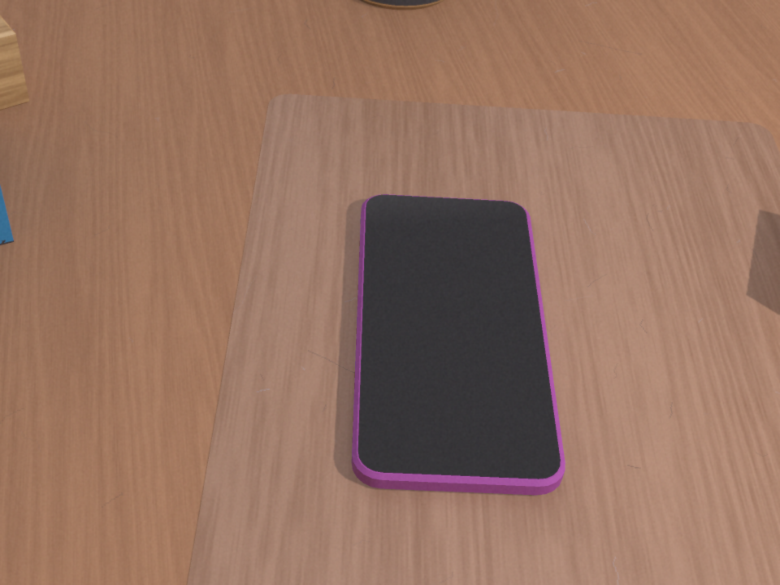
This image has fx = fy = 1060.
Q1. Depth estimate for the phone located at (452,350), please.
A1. 403 millimetres

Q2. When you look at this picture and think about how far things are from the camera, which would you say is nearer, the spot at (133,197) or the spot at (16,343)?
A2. The spot at (16,343)

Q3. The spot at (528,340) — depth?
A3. 410 millimetres

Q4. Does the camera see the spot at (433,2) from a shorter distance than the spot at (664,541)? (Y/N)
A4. N

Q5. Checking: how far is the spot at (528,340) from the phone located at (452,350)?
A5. 31 millimetres

